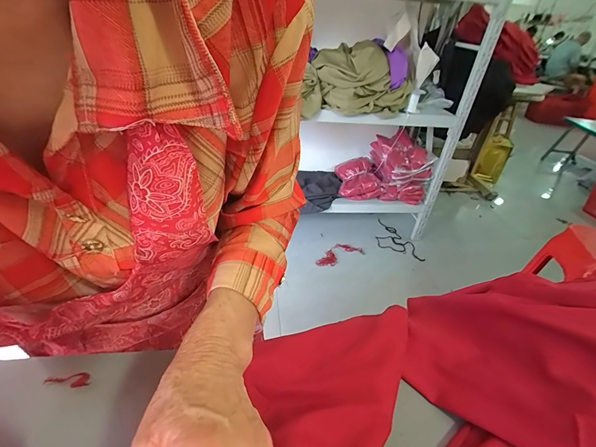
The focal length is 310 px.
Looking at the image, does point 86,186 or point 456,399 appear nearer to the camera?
point 86,186

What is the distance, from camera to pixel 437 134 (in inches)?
68.27

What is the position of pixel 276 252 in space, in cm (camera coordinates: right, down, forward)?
(-1.9, 2.6, 28.3)

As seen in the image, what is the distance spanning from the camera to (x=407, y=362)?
336 millimetres

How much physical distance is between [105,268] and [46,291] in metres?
0.06

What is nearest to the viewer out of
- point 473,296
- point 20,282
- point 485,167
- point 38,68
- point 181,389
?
point 38,68

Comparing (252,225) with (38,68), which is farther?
(252,225)

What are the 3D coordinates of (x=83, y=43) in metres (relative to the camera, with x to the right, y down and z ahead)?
(-0.090, -0.075, 0.129)

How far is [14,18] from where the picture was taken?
0.13m

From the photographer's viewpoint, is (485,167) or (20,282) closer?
(20,282)

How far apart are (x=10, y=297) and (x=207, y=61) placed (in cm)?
21.5

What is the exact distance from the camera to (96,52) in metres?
0.13

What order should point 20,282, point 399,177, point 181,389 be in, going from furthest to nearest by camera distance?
point 399,177 > point 20,282 > point 181,389

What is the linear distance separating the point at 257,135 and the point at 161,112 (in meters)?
0.08

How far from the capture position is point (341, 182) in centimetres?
174.2

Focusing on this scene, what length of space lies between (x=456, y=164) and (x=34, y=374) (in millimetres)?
2586

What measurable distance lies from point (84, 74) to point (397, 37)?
1.49 m

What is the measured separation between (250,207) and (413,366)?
24.3 cm

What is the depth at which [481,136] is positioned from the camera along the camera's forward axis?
2394mm

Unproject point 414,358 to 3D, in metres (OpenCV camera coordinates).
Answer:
(0.129, 0.150, 0.344)

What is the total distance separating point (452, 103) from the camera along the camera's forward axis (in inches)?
56.12

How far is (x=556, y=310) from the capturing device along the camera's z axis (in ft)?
0.94

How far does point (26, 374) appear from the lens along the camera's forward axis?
0.971ft
